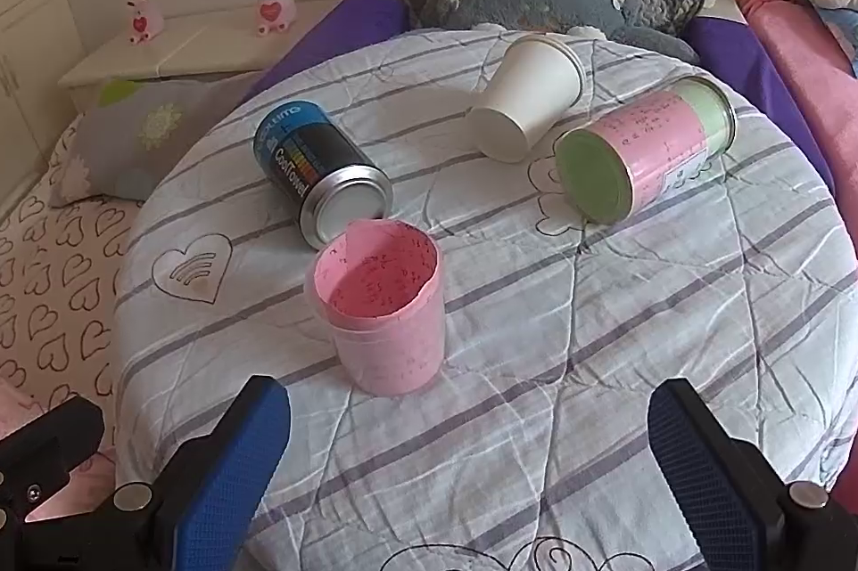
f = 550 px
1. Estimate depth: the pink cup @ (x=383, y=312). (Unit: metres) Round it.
0.25 m.
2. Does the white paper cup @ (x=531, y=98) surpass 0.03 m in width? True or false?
true
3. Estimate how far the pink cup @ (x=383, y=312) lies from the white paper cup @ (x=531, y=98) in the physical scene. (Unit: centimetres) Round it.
The distance is about 22 cm.
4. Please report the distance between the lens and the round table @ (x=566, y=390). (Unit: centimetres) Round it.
The round table @ (x=566, y=390) sits about 27 cm away.
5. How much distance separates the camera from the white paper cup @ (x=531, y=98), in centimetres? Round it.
40 cm.
